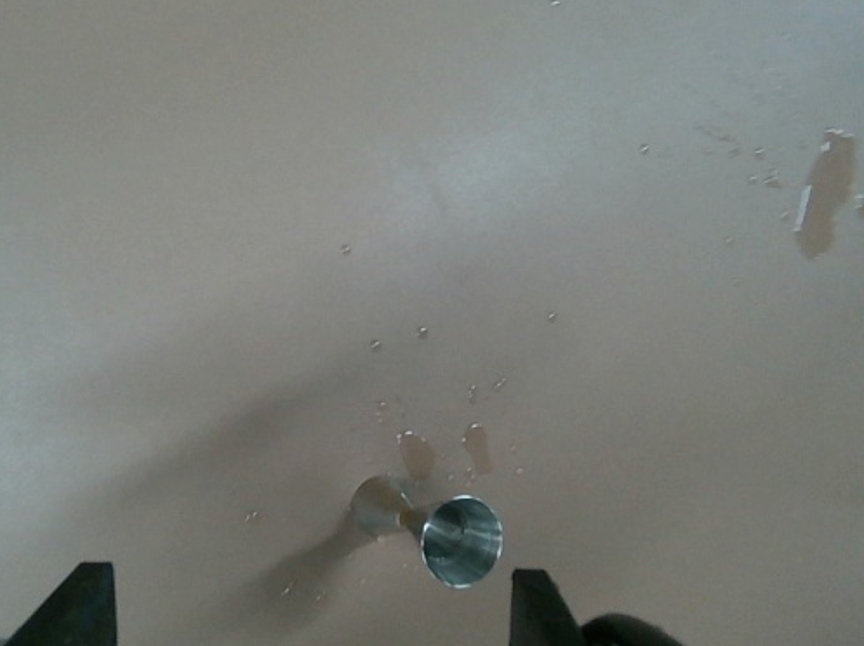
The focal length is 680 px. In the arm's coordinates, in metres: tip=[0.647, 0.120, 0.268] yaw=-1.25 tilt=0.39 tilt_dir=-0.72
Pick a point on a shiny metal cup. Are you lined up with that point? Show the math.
Shiny metal cup: at (458, 530)
Going straight down, the gripper lands at: (196, 493)
Offset right in the picture: about 0.130 m
Offset up in the picture: about -0.017 m
Picture right, in the arm's axes = (cos(yaw), sin(yaw)) = (cos(-1.25), sin(-1.25)) = (0.315, -0.949)
Picture up, in the arm's axes = (-sin(yaw), cos(yaw)) = (0.949, 0.315)
Move = offset right * picture right + offset up * picture up = 0.130 * (0.315, -0.949) + (-0.017) * (0.949, 0.315) = (0.025, -0.129) m
Goal = tip + move = (0.647, 0.120) + (0.025, -0.129) = (0.672, -0.009) m
Length of the move = sqrt(0.025^2 + (-0.129)^2) = 0.131 m
Lined up (within 0.02 m)? 0.131 >= 0.02, so no
